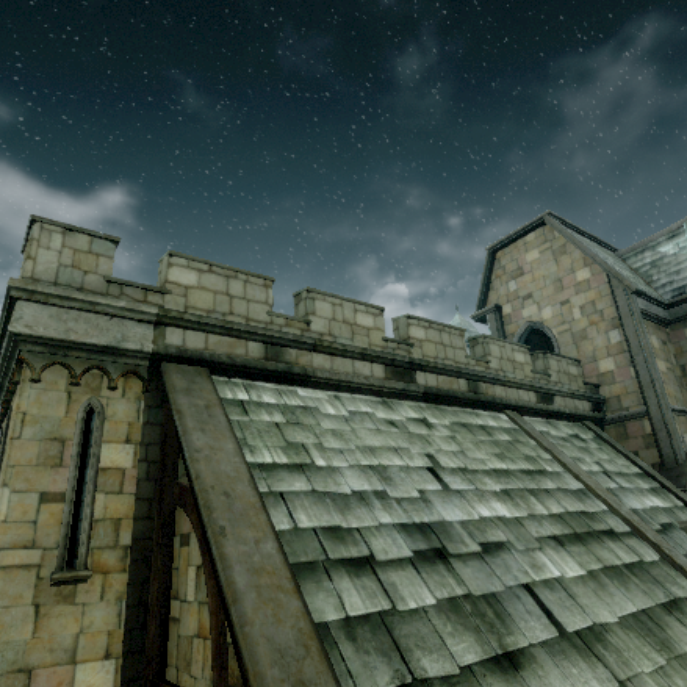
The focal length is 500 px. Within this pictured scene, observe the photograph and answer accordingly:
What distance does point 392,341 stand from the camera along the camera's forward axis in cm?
1214

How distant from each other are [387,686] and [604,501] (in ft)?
27.3

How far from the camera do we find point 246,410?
8.79 meters

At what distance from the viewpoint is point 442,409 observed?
1250 centimetres

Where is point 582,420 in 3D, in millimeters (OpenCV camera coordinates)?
(8031, 2576, 16407)

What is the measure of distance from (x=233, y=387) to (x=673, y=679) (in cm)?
817

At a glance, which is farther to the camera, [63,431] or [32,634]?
[63,431]

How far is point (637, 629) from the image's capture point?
7.71 m

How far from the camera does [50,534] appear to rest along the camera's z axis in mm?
7254

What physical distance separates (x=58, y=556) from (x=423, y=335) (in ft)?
29.1

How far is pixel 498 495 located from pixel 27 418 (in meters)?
8.18

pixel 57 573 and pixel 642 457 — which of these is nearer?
pixel 57 573

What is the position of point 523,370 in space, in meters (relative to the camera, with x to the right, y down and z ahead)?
(5.53, 0.83, 15.08)

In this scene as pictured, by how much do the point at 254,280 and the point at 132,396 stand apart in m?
3.33

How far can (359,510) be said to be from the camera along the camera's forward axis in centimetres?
757

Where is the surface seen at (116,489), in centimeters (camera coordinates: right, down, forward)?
(-347, 224, 792)

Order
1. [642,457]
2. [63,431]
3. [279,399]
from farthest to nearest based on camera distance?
[642,457] > [279,399] > [63,431]

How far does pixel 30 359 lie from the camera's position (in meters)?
7.79

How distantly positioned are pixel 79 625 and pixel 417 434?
6592 millimetres

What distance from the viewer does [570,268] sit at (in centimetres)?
1922

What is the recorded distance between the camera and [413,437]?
10.5m

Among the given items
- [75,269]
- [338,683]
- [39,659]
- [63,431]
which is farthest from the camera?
[75,269]
